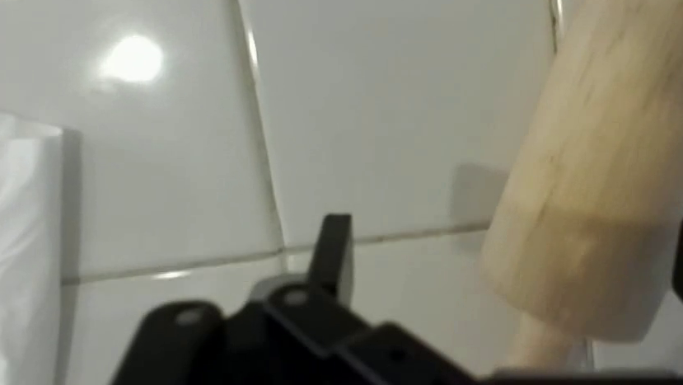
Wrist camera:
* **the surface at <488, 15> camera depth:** 207 mm
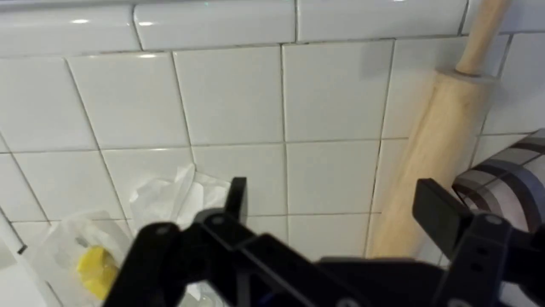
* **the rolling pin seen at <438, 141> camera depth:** 303 mm
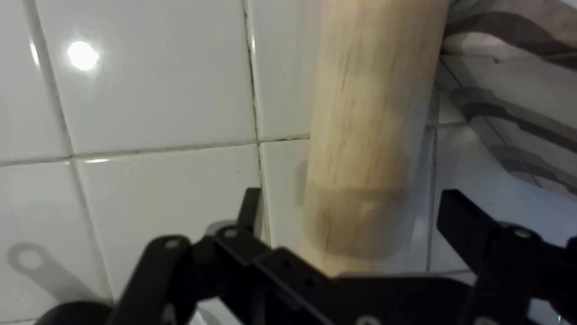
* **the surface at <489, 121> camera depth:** 172 mm
